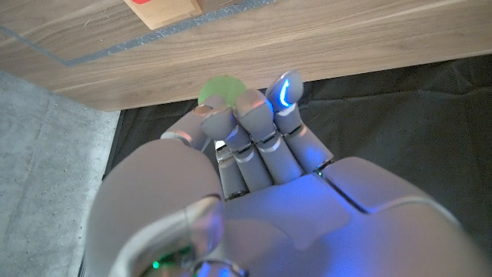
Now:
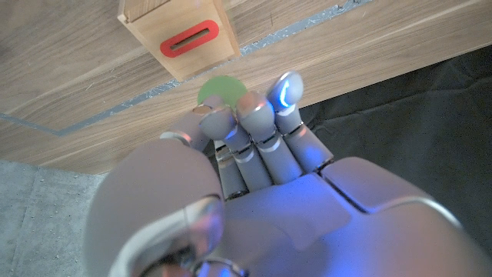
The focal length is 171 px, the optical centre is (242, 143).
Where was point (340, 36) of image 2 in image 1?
[324, 12]
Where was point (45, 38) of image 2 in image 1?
out of view
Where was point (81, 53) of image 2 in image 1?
out of view
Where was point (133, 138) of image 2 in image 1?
[131, 82]
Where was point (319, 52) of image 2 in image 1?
[303, 26]
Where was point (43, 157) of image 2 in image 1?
[56, 84]
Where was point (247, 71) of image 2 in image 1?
[231, 33]
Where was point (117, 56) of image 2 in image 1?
out of view
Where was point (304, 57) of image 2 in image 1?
[287, 29]
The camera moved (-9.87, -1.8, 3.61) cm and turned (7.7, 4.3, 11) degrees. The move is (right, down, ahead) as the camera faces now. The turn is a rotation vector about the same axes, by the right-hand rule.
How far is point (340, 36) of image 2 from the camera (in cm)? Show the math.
Match in image 1: (324, 12)
Lens distortion: small, but non-square pixels can throw off triangulation
Estimated depth ≈ 32.5 cm
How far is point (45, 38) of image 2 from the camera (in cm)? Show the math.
Match in image 1: out of view, so can't triangulate
Estimated depth ≈ 23.0 cm
